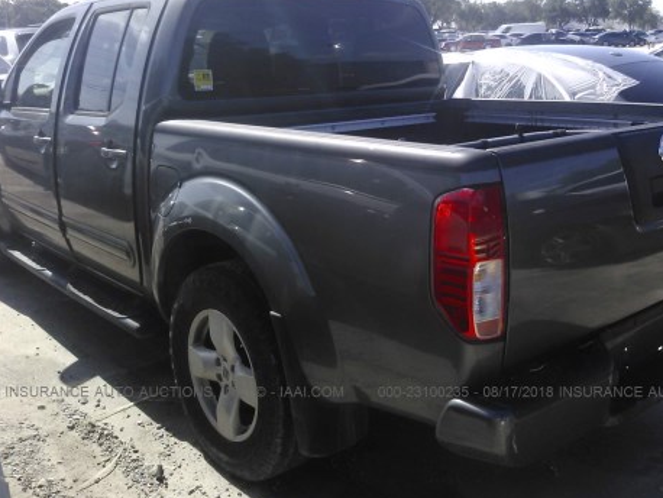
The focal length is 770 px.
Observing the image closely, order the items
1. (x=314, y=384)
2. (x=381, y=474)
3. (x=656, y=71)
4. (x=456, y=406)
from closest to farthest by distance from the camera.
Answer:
(x=456, y=406) < (x=314, y=384) < (x=381, y=474) < (x=656, y=71)

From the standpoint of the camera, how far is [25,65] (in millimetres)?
4993

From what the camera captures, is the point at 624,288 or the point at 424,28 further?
the point at 424,28

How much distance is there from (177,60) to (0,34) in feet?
40.3

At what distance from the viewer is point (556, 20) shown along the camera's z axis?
6292 centimetres

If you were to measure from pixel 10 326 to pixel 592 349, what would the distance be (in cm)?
388

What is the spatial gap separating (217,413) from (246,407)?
0.48 feet

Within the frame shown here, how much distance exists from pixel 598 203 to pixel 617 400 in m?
0.72

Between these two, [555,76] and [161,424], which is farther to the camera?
[555,76]

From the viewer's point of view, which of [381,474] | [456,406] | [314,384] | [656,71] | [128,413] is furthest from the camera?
[656,71]

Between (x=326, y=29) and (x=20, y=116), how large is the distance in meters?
2.03

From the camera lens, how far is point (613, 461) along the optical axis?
3302 millimetres

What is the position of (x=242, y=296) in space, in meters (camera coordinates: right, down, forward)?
(-0.33, 0.18, 2.92)

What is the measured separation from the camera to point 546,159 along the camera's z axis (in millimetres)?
2254

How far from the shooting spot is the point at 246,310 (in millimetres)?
2894

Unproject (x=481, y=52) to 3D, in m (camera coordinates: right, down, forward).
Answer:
(1.42, -1.86, 7.18)

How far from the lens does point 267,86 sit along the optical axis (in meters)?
3.87

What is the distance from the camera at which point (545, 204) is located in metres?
2.24

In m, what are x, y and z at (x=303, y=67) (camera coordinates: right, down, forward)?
(-0.15, -0.94, 3.97)

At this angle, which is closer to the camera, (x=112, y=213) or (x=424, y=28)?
(x=112, y=213)

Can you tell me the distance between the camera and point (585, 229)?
7.75 feet

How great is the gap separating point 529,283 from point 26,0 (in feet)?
177

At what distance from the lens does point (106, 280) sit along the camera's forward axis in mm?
4313
